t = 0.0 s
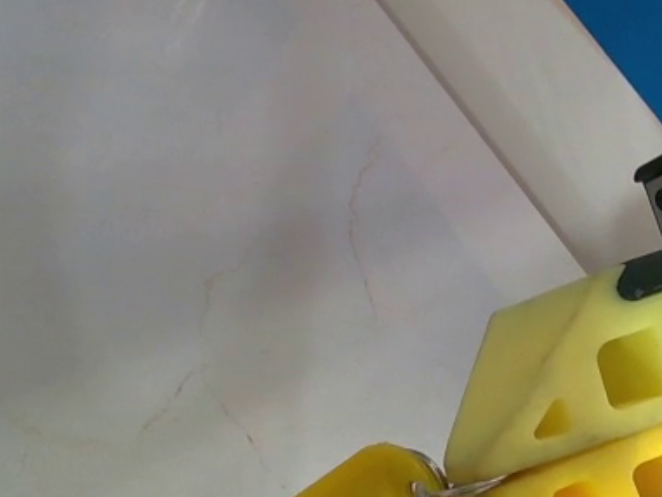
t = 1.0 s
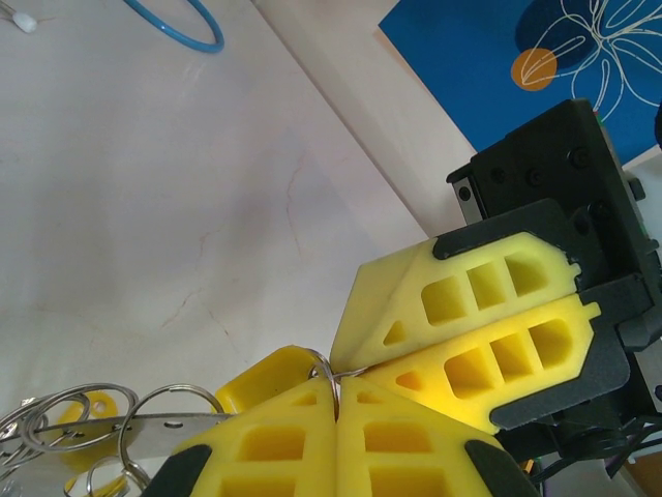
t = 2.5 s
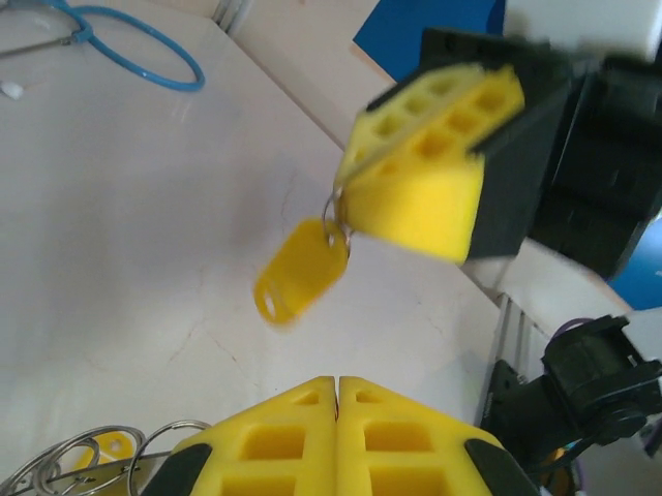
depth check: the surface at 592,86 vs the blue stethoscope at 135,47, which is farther The blue stethoscope at 135,47, by depth.
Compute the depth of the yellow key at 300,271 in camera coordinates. Close to 123 millimetres.
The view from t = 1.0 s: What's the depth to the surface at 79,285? 223 millimetres or so.
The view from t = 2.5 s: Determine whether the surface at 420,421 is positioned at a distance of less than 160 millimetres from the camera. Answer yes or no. Yes.
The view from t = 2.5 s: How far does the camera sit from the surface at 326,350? 341 millimetres.
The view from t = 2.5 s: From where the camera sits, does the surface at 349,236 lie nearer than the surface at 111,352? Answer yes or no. Yes.
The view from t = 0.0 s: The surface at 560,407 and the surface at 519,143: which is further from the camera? The surface at 519,143, I'd say.
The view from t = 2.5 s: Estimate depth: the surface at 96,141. About 340 millimetres from the camera.
